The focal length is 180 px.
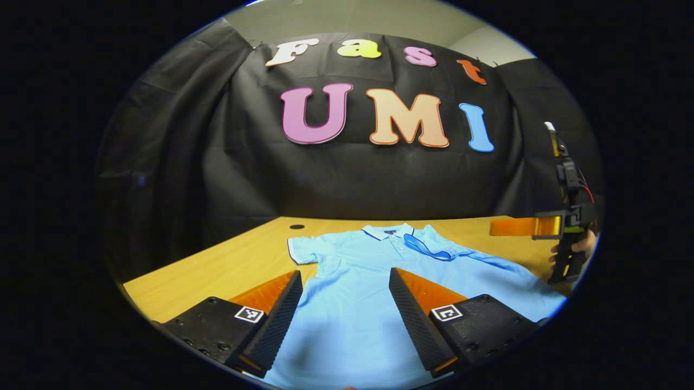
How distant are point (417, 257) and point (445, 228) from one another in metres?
0.27

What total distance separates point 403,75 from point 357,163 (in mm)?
532

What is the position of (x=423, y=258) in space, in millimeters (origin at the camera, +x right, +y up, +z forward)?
(154, -136, 304)

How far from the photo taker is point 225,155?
25.55 inches

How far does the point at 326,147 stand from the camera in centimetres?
63.8

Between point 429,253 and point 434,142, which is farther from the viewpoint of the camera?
point 434,142

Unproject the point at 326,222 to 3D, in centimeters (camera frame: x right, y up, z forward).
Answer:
(-7.5, -10.3, 65.5)

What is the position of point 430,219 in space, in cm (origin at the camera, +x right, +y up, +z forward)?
(34.5, -9.5, 64.9)

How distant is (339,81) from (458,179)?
68.3 cm

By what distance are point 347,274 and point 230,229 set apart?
695mm

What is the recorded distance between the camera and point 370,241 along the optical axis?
1.428ft

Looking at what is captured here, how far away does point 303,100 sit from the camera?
606mm

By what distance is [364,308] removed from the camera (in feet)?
0.57

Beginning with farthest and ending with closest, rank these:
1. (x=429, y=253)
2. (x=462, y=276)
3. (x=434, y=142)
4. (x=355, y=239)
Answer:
1. (x=434, y=142)
2. (x=355, y=239)
3. (x=429, y=253)
4. (x=462, y=276)

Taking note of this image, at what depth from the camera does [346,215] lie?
0.69 metres

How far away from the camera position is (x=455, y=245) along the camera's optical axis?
33.9 cm

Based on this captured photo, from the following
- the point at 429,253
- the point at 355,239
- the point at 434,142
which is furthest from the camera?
the point at 434,142

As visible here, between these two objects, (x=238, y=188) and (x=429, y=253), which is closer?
(x=429, y=253)

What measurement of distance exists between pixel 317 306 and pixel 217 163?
2.712ft

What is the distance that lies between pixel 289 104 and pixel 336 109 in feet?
0.70

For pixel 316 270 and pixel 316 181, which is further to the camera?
pixel 316 181

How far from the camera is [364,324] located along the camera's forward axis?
14.4 cm

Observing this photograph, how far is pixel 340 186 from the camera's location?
0.66m
